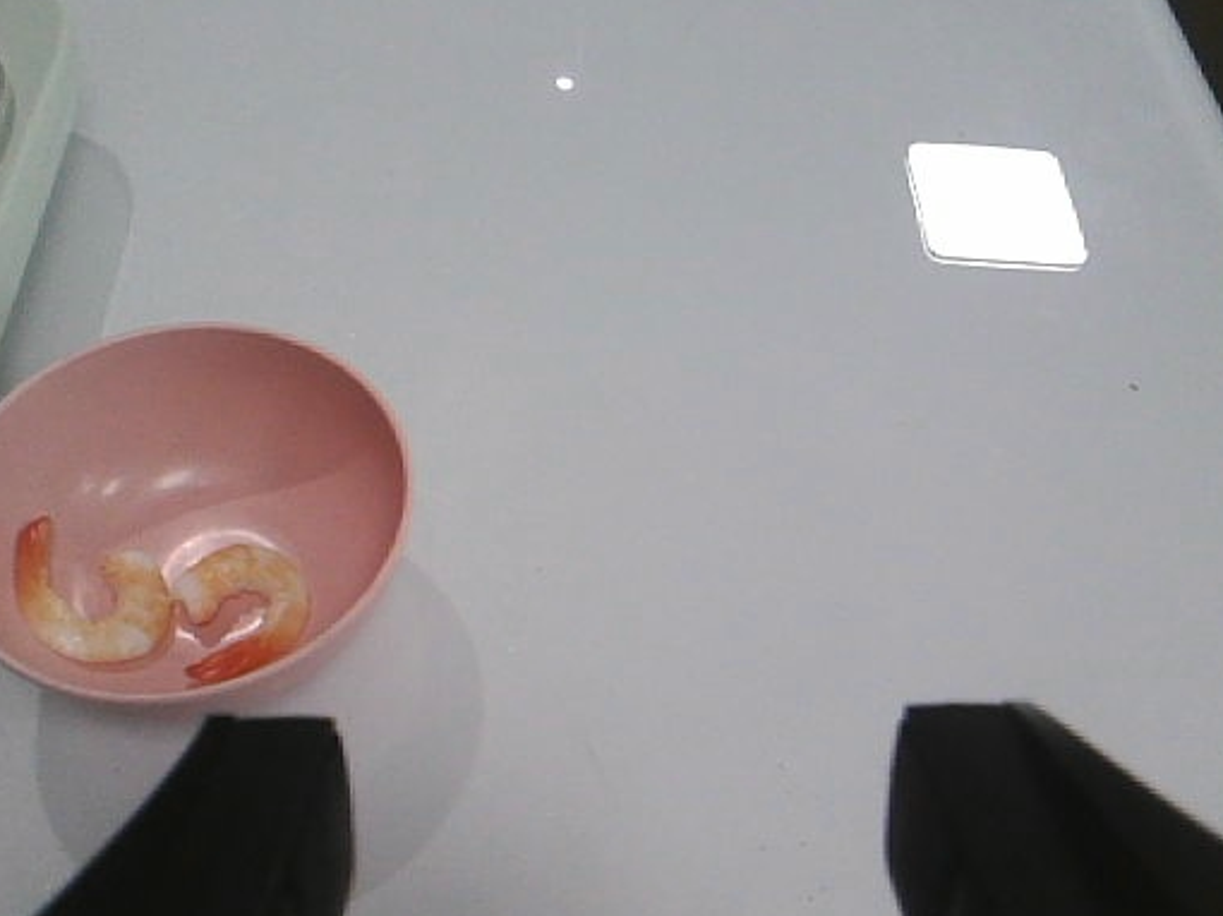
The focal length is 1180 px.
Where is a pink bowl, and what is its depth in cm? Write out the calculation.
Pixel: (176, 444)
Edges: (173, 327), (173, 701)
Apparent size = 701 - 327 = 374 px
Real size ≈ 11.9 cm
Depth = focal length * real size / apparent size = 1180 * 11.9 / 374 = 37.5 cm
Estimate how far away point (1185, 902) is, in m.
0.08
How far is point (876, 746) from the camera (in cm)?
39.3
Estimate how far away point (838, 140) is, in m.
0.56
